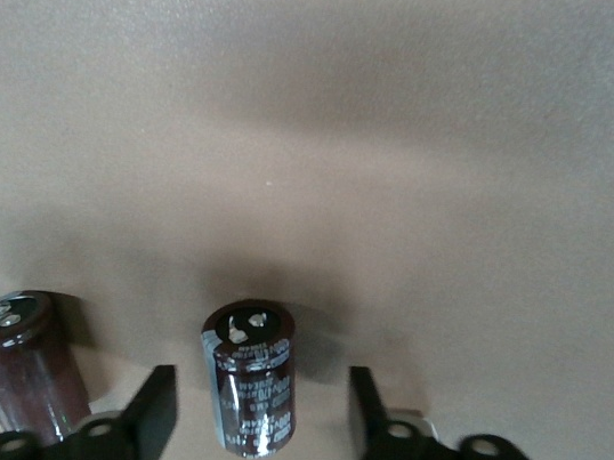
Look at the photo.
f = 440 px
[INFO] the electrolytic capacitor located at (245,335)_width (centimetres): 2.7
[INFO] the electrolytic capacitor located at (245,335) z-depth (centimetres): 14.2
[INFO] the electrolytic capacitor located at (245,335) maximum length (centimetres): 5.3
